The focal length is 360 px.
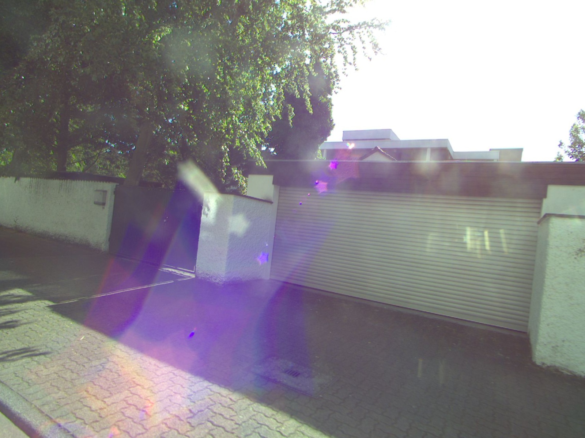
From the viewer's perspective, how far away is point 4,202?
12338 millimetres

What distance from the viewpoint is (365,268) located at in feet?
25.1

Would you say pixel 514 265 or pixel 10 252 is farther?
pixel 10 252

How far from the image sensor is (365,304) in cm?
726

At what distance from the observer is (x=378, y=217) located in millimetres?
7621

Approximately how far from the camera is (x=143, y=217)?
8.72 metres

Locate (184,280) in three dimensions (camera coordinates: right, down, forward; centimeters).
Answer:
(-226, 123, 741)

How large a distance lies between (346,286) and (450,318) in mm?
2081

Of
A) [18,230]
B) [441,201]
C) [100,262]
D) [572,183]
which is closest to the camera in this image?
[572,183]

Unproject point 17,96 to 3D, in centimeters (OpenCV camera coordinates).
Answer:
(-377, -162, 486)

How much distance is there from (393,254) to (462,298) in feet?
4.75

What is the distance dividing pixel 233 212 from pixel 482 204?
4.69m

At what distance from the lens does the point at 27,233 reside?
11.3 m

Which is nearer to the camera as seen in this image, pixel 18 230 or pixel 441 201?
pixel 441 201

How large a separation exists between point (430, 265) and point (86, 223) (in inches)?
345

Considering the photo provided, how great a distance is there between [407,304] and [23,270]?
744 centimetres

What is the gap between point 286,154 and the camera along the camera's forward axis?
18.3 meters

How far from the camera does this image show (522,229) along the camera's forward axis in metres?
6.37

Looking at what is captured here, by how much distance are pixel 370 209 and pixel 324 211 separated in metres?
1.07

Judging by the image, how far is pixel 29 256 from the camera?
8101 mm

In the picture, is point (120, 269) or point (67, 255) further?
point (67, 255)

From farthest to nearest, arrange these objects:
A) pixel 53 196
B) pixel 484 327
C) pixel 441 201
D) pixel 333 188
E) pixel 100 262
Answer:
pixel 53 196 > pixel 100 262 > pixel 333 188 > pixel 441 201 > pixel 484 327

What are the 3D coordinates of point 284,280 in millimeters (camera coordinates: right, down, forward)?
(-201, 1412, 8573)
